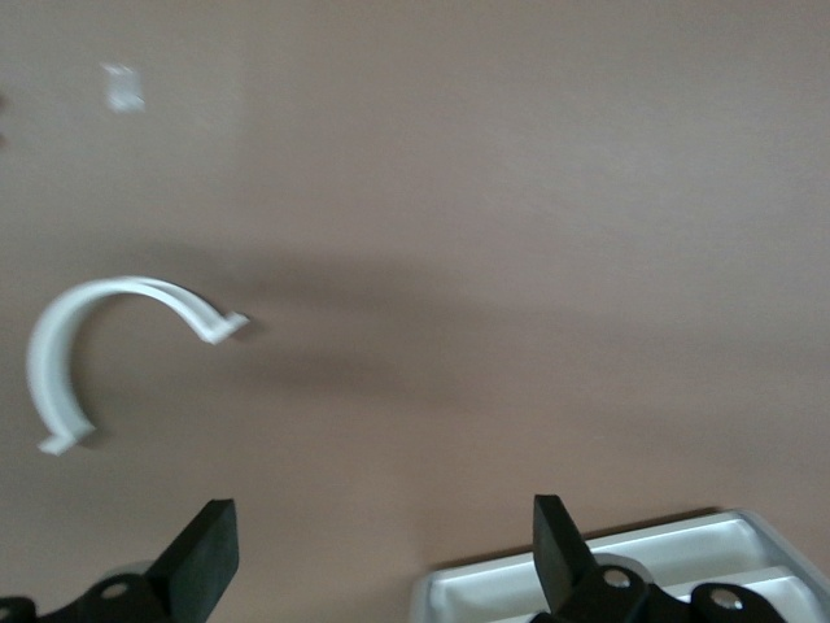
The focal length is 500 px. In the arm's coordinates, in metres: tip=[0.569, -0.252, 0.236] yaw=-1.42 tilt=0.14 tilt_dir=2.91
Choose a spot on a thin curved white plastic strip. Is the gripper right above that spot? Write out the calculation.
Thin curved white plastic strip: pixel (53, 336)
Where the gripper would land: (421, 329)
Offset right in the picture ≈ -0.293 m
Offset up in the picture ≈ 0.000 m
Picture right, in the arm's axes = (cos(yaw), sin(yaw)) = (cos(-1.42), sin(-1.42)) = (0.150, -0.989)
Picture up, in the arm's axes = (-sin(yaw), cos(yaw)) = (0.989, 0.150)
Move = offset right × picture right + offset up × picture up = -0.293 × (0.150, -0.989) + 0.000 × (0.989, 0.150) = (-0.044, 0.290) m
Target = tip + move = (0.569, -0.252) + (-0.044, 0.290) = (0.525, 0.038) m
Distance to move = √((-0.044)² + 0.290²) = 0.293 m
Lined up (within 0.02 m)? 0.293 ≥ 0.02, so no
